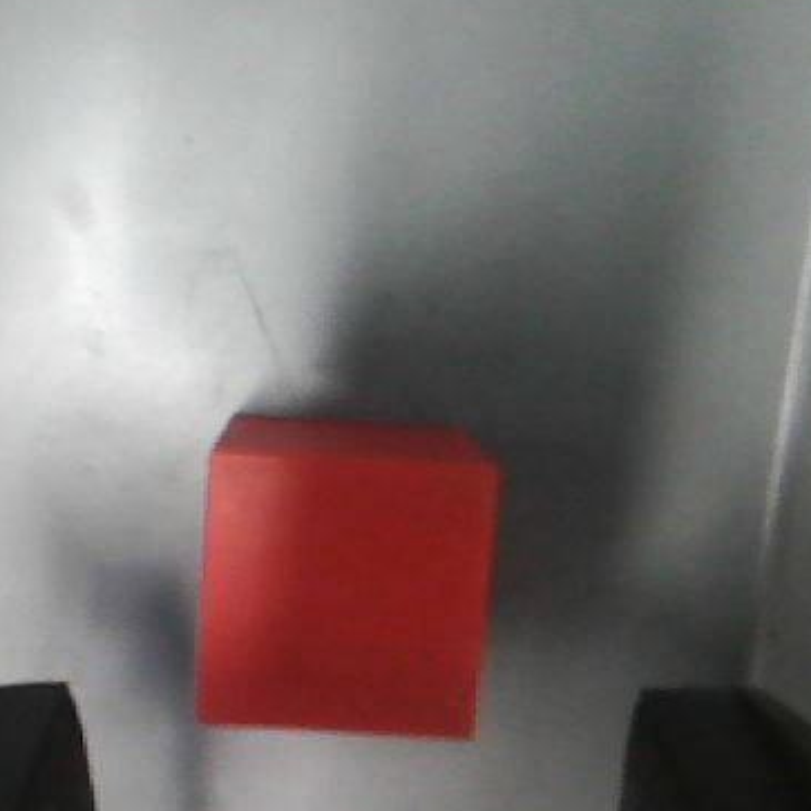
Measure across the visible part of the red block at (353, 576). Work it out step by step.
Actual size: about 3.5 cm
Edges: (205, 567), (488, 585)
Apparent size = sqrt((488 - 205)^2 + (585 - 567)^2) = 284 px
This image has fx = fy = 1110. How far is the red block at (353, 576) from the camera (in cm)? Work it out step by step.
Distance = focal length * actual size / apparent size = 1110 * 3.5 / 284 = 13.7 cm
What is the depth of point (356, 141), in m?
0.161
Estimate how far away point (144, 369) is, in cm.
16.7
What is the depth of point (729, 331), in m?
0.166
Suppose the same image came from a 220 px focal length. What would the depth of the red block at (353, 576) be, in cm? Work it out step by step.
Distance = focal length * actual size / apparent size = 220 * 3.5 / 284 = 2.7 cm
